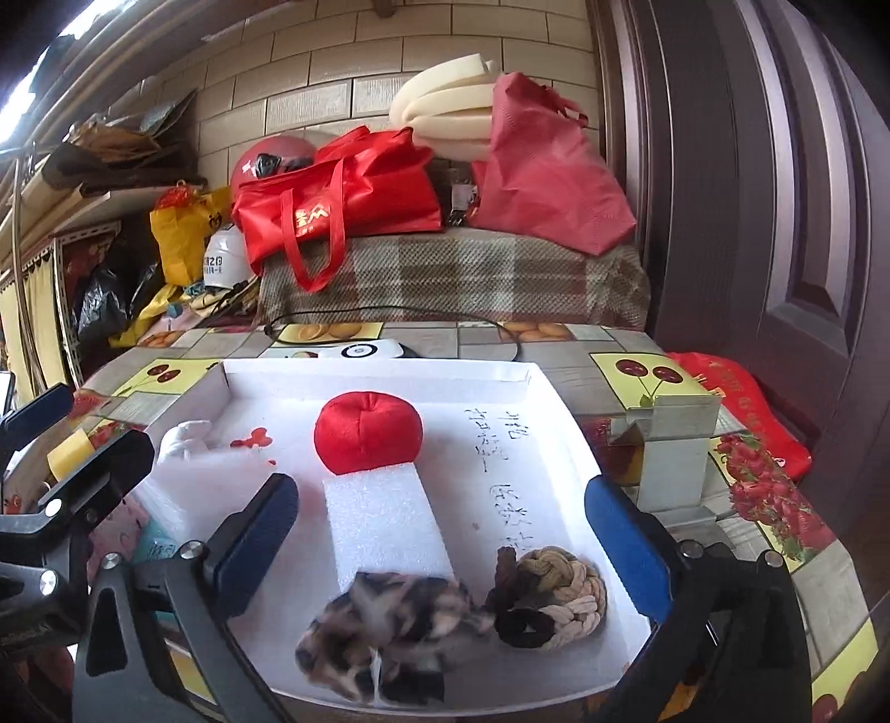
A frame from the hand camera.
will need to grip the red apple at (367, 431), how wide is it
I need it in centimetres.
about 6.9 cm
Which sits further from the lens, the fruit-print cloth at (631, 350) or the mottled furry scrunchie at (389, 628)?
the fruit-print cloth
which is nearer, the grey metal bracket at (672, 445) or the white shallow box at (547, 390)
the grey metal bracket
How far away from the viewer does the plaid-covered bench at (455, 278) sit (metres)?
about 0.559 m
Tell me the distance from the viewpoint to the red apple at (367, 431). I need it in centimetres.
about 18.7 cm
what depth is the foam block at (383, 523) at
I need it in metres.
about 0.156 m
